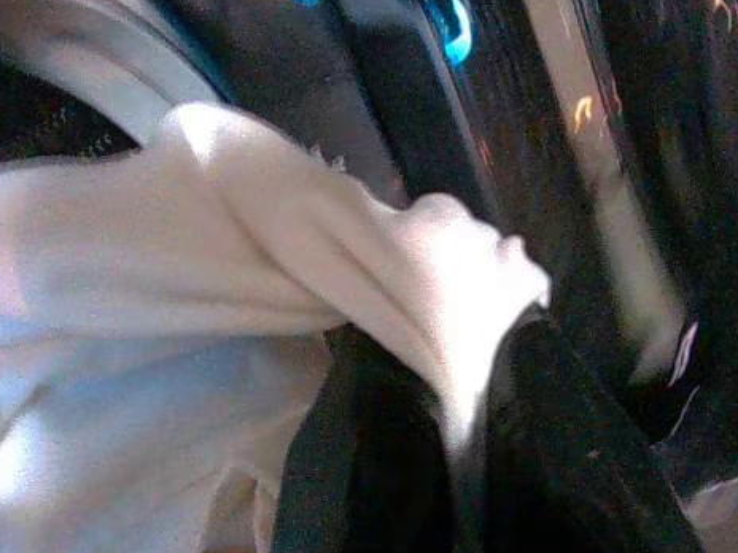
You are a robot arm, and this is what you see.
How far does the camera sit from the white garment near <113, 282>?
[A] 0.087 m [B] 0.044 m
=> [A] 0.087 m
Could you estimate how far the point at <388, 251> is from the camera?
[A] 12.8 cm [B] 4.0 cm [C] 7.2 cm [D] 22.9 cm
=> [C] 7.2 cm
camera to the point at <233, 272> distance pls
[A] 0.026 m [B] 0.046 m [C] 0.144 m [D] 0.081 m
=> [D] 0.081 m
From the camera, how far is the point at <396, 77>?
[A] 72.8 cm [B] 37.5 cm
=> [B] 37.5 cm
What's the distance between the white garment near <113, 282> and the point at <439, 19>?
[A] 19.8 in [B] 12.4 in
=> [B] 12.4 in
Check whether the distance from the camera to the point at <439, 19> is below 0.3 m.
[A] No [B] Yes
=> [A] No
